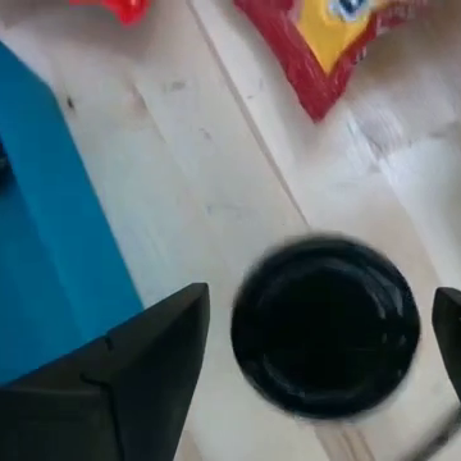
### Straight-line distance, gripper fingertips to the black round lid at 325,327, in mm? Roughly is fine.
13

